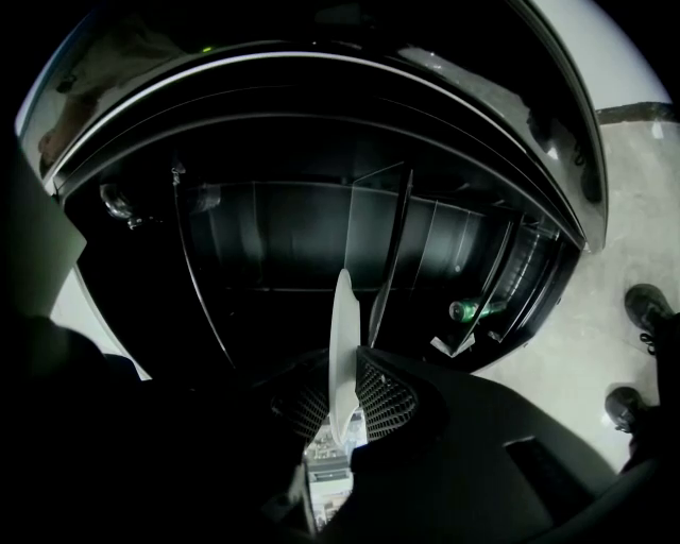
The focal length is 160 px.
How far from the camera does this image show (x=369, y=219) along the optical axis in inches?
13.71

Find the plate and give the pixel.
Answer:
[342, 341]

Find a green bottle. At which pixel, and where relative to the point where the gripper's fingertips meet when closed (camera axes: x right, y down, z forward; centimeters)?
(472, 308), offset (31.7, 4.4, 22.9)

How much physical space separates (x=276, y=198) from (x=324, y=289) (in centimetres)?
24.0

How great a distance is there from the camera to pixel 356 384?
101 mm

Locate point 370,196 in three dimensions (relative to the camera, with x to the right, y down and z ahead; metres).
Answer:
(0.049, -0.160, 0.329)

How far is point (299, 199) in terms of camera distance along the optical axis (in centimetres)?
31.1

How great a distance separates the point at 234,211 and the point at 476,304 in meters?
0.612

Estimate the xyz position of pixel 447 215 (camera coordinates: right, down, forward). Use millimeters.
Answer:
(277, -151, 390)

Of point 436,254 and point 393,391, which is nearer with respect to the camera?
point 393,391

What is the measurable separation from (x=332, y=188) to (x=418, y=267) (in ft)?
1.001

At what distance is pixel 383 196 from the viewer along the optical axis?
0.334 m

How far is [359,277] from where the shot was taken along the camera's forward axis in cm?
39.7

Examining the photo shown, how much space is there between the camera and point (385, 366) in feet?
0.256

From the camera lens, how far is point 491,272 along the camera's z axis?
0.361 m

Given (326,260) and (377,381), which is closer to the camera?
(377,381)

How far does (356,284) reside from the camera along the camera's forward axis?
1.312 ft

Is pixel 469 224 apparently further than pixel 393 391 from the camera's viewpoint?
Yes

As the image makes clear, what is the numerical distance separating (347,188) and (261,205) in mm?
185
